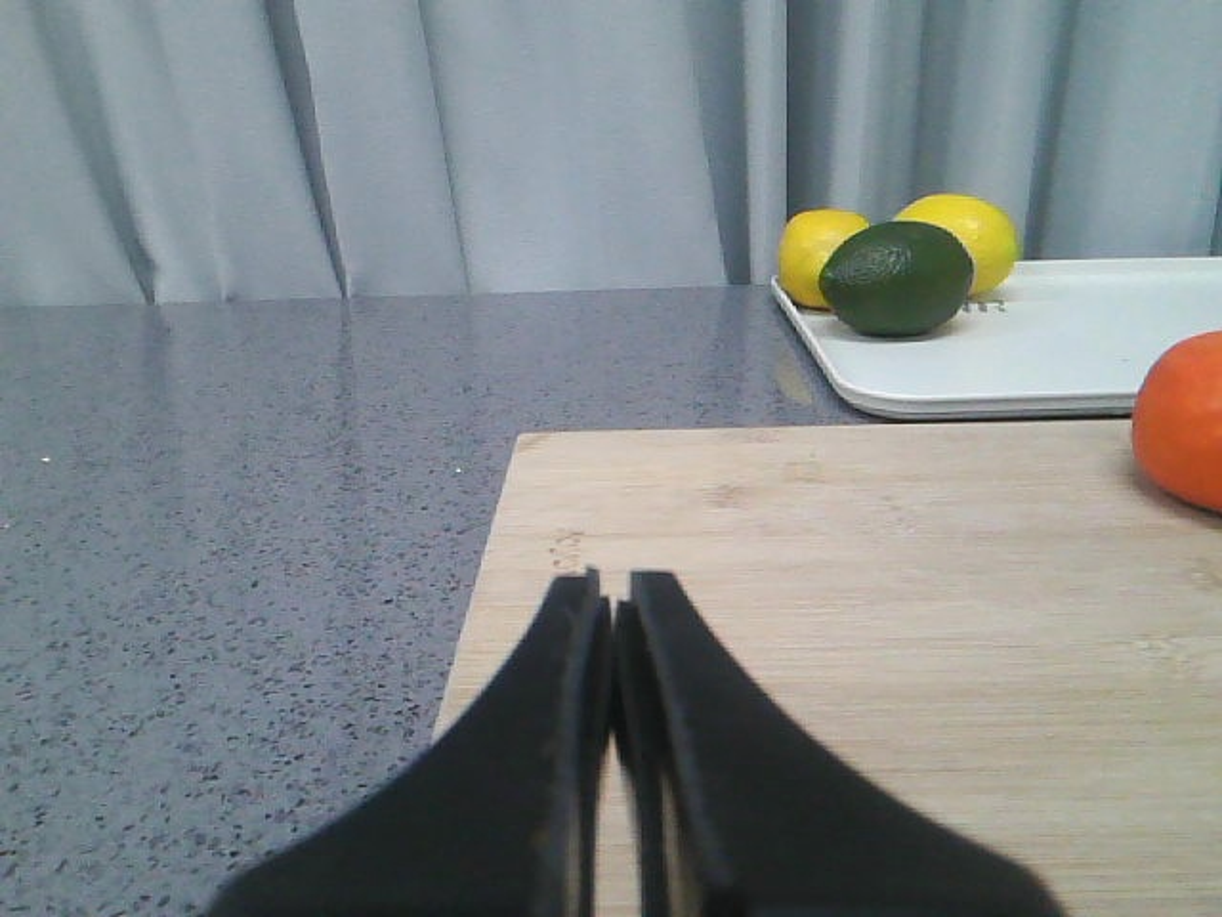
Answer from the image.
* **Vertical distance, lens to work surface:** 160 mm
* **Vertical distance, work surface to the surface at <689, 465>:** 16 mm
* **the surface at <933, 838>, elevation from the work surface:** 110 mm
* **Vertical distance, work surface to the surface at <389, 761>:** 0 mm
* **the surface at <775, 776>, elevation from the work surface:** 108 mm
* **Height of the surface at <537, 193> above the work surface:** 71 mm
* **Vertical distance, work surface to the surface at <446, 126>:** 118 mm
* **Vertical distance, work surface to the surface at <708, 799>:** 110 mm
